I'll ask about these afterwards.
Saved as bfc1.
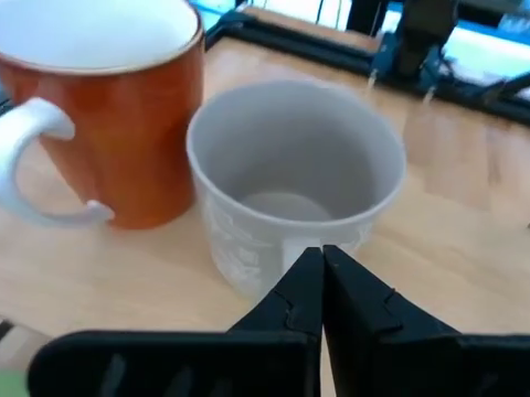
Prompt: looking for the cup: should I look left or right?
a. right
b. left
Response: b

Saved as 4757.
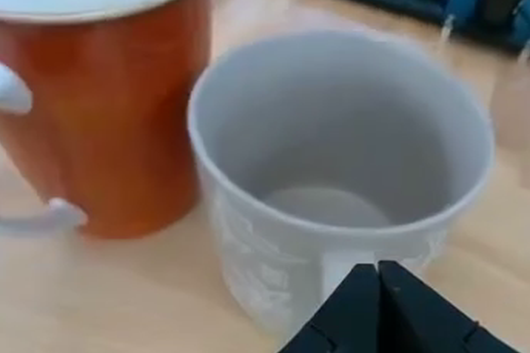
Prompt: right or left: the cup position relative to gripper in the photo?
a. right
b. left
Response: b

